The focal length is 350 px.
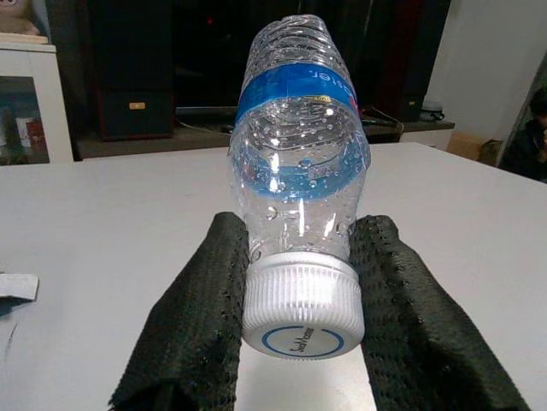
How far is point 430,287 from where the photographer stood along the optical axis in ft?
0.22

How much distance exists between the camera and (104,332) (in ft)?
0.84

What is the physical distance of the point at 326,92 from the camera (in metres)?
0.12

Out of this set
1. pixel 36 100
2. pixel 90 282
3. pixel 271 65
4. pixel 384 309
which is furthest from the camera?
pixel 36 100

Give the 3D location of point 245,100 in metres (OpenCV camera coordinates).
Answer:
(-0.011, -0.037, 0.128)

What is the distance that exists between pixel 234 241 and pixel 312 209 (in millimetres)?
28

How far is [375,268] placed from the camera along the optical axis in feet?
0.26

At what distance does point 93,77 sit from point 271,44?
1051mm

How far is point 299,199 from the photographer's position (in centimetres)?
10.3

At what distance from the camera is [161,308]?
65mm

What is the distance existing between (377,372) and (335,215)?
0.04 meters

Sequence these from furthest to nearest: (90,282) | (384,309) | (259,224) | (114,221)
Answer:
(114,221)
(90,282)
(259,224)
(384,309)

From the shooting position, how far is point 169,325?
6.0 centimetres

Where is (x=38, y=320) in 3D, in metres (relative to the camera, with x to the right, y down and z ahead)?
(-0.181, 0.091, 0.260)

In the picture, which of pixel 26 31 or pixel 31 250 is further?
pixel 26 31

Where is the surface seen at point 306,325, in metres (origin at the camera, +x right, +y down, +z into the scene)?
(0.007, 0.028, 0.076)

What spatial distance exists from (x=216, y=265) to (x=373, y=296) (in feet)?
0.12

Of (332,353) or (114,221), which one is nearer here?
(332,353)

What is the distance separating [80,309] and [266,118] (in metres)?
0.25

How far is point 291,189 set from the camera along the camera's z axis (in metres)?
0.10

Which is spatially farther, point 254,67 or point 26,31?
point 26,31

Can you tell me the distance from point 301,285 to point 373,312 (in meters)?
0.02

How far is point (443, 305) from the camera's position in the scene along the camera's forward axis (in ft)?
0.21
